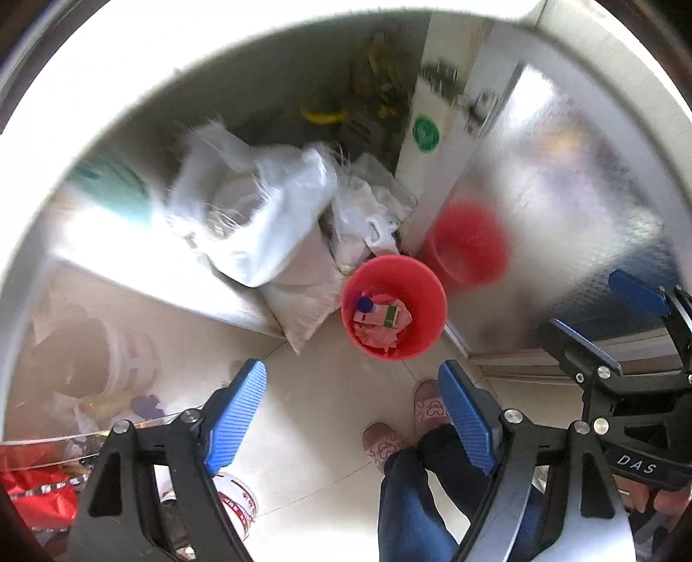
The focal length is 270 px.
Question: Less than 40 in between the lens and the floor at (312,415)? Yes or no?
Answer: yes

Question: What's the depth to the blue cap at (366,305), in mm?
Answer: I'd estimate 696 mm.

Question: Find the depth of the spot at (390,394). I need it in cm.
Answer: 71.2 cm, roughly.

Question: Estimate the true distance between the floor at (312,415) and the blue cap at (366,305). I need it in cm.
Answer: Just about 35.2 cm.

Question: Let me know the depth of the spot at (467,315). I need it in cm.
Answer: I'd say 55.3 cm.

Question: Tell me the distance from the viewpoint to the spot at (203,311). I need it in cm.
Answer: Maybe 26.2 cm.

